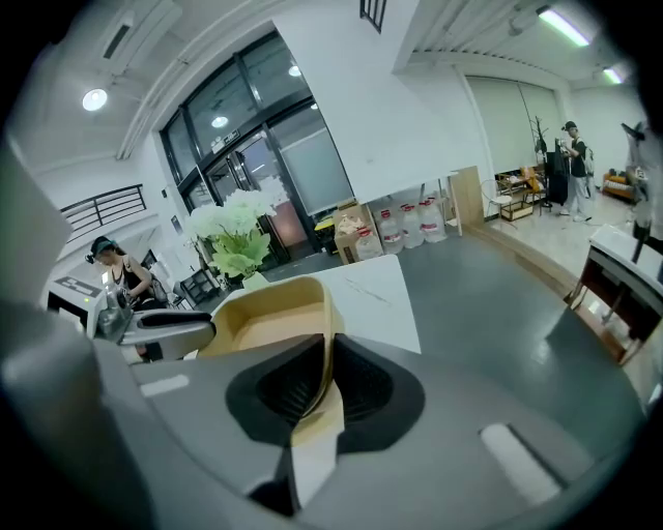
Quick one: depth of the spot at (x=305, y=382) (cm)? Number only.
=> 8
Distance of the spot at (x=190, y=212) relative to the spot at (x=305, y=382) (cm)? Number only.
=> 456
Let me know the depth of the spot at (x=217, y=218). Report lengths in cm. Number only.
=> 18
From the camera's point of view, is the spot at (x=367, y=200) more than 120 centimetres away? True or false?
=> true
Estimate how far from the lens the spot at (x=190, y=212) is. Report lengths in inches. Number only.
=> 115
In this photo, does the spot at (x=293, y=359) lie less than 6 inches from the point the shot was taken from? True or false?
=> true
